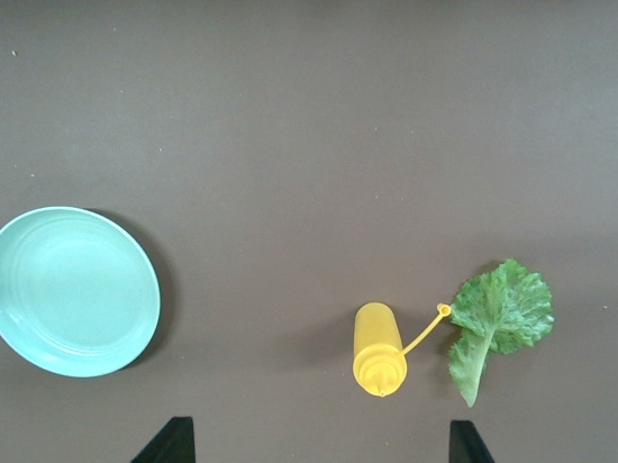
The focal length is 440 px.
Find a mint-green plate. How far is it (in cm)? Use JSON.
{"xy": [75, 287], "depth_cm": 50.4}
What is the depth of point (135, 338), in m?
0.507
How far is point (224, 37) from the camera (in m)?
0.456
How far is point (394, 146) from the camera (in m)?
0.479
